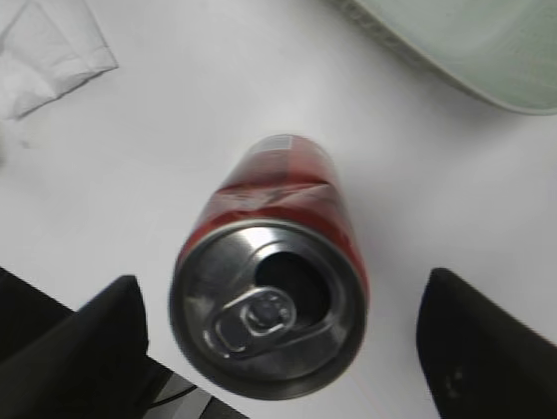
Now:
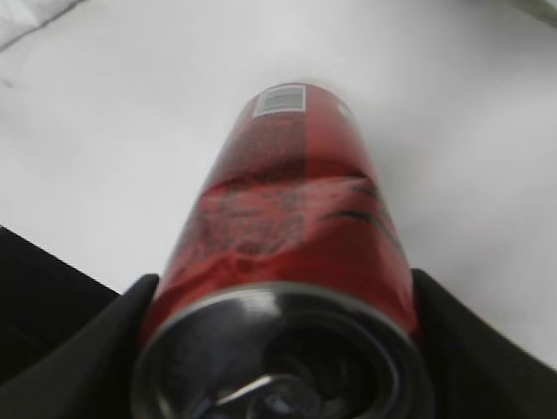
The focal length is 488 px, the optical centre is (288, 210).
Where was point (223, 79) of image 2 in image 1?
[209, 141]
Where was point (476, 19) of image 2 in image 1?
[413, 95]
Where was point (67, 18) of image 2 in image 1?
[80, 92]
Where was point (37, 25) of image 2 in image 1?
[55, 97]
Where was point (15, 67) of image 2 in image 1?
[32, 131]
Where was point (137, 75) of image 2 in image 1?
[137, 138]
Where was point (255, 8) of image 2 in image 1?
[236, 85]
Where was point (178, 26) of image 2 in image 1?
[173, 99]
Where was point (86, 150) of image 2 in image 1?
[89, 201]
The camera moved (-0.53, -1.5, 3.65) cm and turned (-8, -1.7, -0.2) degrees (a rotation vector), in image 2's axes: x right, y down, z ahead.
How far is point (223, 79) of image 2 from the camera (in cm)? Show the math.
In image 1: (209, 141)
Lens distortion: small
Without the rotation = (209, 141) rotated by (8, 1.7, 0.2) degrees = (222, 70)
Parallax in y = 70 - 79 = -9 px, too small to triangulate
Depth ≈ 21.9 cm
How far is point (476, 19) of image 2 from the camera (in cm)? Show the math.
In image 1: (413, 95)
Lens distortion: small
Without the rotation = (413, 95) rotated by (8, 1.7, 0.2) degrees = (435, 19)
Parallax in x = 435 - 476 = -41 px
Pixels from centre = 435 - 288 = 147 px
Depth = (focal length * move right - pixels from centre * move ahead) / parallax = (488 * (-0.53) - 147 * 3.65) / (-41) = (-258.64 - 536.55) / (-41) = -795.19 / (-41) = 19.4 cm
